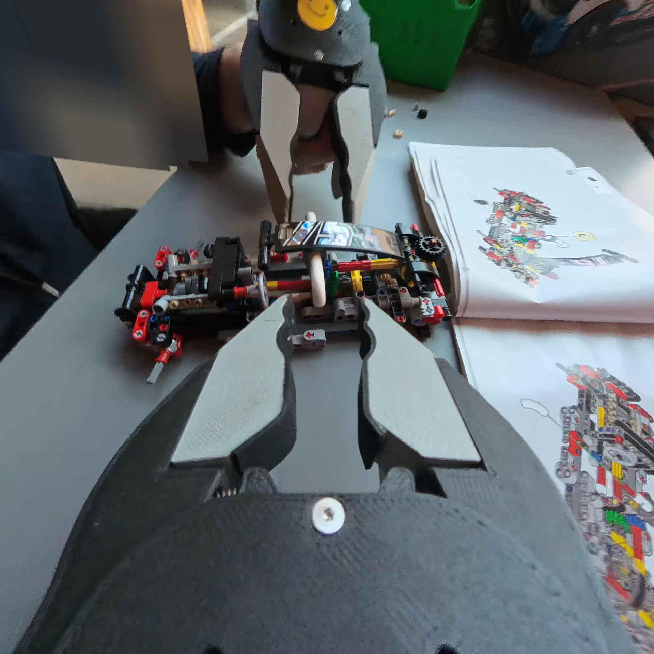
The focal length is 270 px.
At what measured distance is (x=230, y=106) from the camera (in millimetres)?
274

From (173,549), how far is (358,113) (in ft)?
0.786

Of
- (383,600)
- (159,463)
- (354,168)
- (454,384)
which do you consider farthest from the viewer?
(354,168)

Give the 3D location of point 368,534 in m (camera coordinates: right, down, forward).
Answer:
(0.007, 0.036, 0.047)

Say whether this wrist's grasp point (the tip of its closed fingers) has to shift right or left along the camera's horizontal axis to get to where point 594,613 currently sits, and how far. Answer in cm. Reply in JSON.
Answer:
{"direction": "right", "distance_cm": 4.2}

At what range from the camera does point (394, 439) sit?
0.067 metres

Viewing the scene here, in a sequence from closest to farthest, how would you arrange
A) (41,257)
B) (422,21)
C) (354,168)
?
1. (354,168)
2. (41,257)
3. (422,21)

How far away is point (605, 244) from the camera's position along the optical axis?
0.758 feet

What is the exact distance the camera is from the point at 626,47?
419 mm

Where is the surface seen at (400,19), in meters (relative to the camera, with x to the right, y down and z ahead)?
(0.109, -0.453, 0.404)

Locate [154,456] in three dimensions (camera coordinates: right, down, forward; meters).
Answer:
(-0.040, 0.030, 0.063)

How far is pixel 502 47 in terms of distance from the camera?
0.517 m

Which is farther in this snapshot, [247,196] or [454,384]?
[247,196]

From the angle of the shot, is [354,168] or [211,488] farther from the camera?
[354,168]

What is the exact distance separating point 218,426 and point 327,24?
253 millimetres

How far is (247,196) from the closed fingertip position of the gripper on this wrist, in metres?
0.217

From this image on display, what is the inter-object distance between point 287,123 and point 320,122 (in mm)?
56

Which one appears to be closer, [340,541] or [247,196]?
[340,541]

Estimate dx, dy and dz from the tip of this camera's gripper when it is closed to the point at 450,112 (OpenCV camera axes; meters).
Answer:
(0.185, -0.309, 0.259)

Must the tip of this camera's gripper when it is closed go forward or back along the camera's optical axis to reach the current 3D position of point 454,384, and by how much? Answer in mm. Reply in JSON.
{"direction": "back", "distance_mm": 69}

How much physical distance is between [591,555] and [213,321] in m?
0.258

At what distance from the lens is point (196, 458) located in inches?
2.48

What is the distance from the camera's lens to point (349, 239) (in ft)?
0.557

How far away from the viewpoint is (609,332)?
21.2 cm

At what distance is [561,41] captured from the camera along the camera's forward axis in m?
0.461

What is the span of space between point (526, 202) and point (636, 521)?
27.0 centimetres

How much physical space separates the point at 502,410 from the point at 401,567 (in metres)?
0.173
